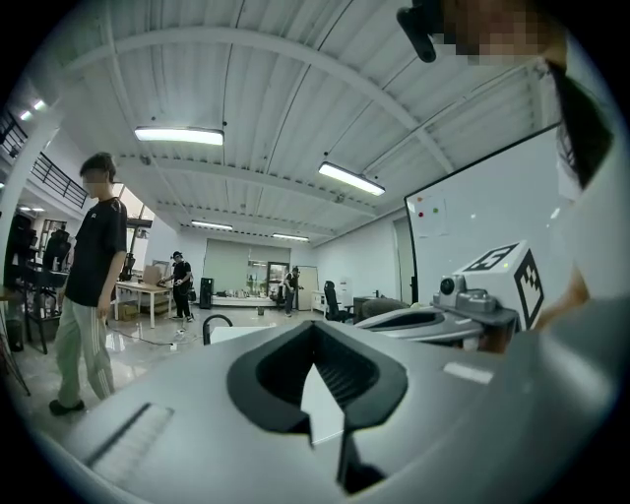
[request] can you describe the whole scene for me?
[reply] it's a bright, open indoor workspace with a white ridged ceiling, long ceiling lights and a shiny floor. a few people are standing around, and there's a table, a whiteboard and an office chair. a grey gripper-like device with a dark opening fills the front of the view.
[request] what's the real distance the spot at pixel (409, 277) to the point at (207, 330)
Answer in a sentence.
[reply] I'd say 3.46 meters.
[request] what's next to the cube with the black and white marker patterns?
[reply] a grey device with a round, camera-like part is next to the cube.
[request] Between the spot at pixel (323, 128) and the spot at pixel (440, 262), what's the distance? Tell me briefly.
[reply] Best guess: 1.75 meters.
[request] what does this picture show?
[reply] a fisheye view of a big workshop-like room with several people in it, seen from behind a grey gripper-like device.
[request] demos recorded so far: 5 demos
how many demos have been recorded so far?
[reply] 5 demos so far
